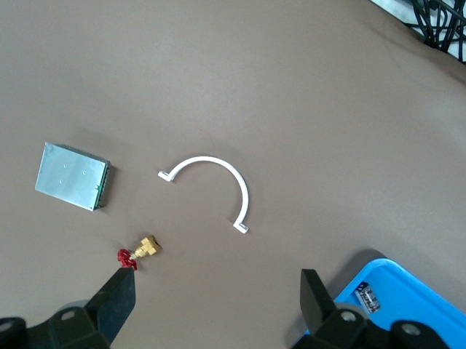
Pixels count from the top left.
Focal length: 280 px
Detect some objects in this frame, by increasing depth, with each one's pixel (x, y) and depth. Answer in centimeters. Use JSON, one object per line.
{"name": "blue plastic bin", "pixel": [400, 295], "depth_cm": 52.1}
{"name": "silver metal box", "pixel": [71, 175], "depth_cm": 54.4}
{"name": "brass valve", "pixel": [148, 246], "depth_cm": 55.4}

